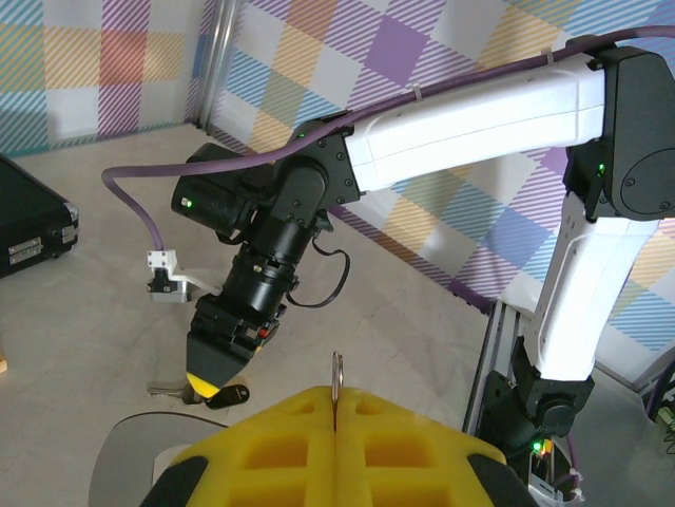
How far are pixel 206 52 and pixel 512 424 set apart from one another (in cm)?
84.4

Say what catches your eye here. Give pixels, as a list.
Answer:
- silver keyring (336,369)

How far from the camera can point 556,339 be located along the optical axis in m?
0.412

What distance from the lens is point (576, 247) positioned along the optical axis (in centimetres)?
35.7

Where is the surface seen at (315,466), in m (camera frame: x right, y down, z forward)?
(-0.002, 0.032, 0.062)

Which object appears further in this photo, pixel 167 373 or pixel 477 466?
pixel 167 373

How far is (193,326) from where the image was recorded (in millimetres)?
367

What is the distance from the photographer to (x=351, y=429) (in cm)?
7.2

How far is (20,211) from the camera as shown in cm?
42.2

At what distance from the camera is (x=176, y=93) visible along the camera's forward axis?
2.750ft

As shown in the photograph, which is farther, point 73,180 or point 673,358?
point 673,358

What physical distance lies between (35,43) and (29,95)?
0.072 meters

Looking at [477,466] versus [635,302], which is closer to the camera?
[477,466]

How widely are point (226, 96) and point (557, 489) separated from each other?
0.901m

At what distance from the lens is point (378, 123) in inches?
12.03

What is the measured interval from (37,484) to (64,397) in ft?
0.239

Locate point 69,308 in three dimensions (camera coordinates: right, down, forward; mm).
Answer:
(-279, 57, 436)

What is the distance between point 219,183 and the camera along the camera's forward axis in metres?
0.348
